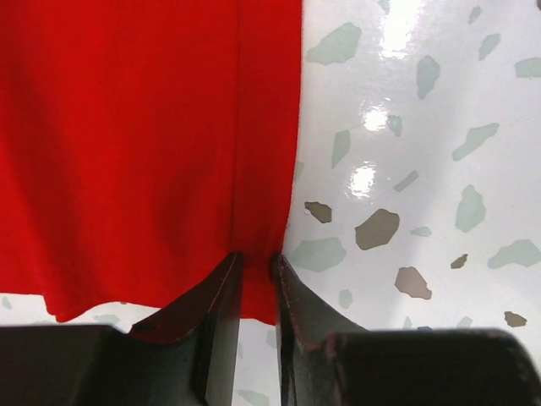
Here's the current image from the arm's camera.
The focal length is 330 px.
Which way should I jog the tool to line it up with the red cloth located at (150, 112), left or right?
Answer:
It's left for the red cloth located at (150, 112).
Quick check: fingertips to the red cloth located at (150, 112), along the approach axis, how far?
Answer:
Roughly 2.9 cm ahead of the tips.
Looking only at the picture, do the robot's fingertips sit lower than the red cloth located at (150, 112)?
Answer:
Yes.
